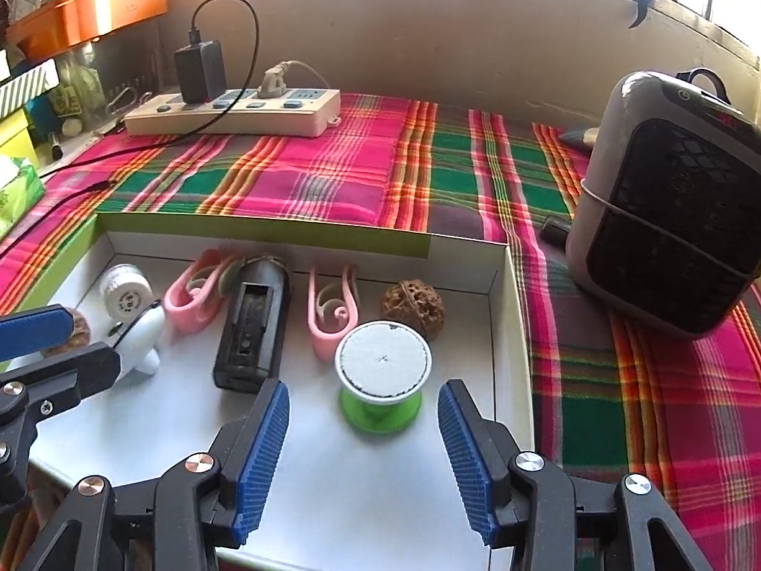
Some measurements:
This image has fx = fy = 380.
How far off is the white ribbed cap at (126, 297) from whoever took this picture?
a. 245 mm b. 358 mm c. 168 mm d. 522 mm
c.

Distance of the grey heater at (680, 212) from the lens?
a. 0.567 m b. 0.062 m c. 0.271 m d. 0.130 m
d.

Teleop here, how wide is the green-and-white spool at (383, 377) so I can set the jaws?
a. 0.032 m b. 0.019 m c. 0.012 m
a.

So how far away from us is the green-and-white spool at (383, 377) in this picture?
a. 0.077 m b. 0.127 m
b.

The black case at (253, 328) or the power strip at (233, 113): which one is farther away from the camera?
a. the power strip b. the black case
a.

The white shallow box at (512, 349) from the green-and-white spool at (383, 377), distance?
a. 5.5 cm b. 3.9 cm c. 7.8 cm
a.

